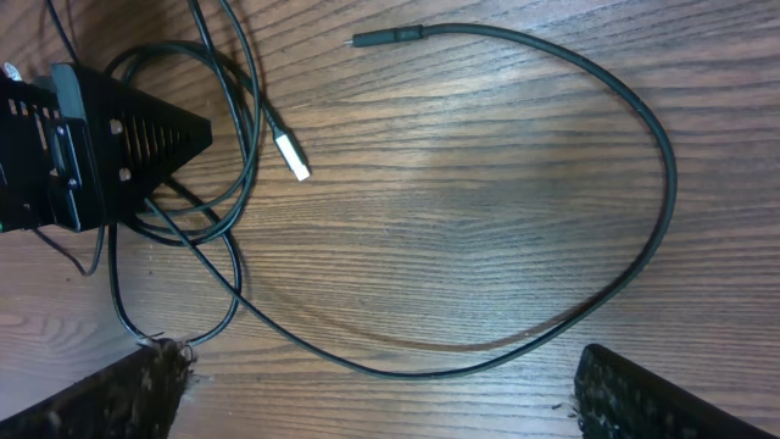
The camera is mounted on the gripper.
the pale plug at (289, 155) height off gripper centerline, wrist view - Up by 0.7 cm.
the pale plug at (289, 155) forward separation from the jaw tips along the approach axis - 15.8 cm.
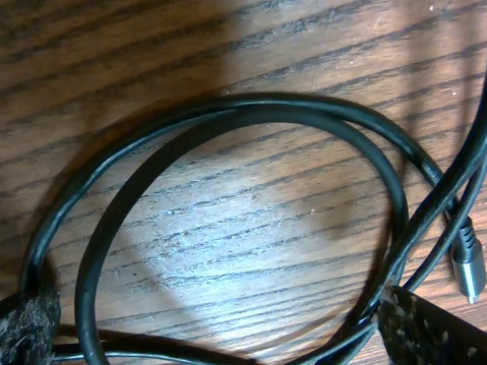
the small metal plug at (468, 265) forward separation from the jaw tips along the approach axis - 2.0 cm.
